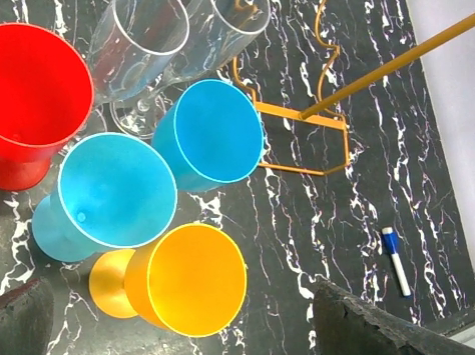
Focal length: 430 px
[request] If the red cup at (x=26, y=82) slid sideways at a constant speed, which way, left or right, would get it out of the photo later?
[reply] Right
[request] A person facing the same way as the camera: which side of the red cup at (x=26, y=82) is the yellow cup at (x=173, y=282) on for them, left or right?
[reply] Right
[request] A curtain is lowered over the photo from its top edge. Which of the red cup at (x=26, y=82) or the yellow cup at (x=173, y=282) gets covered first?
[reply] The red cup
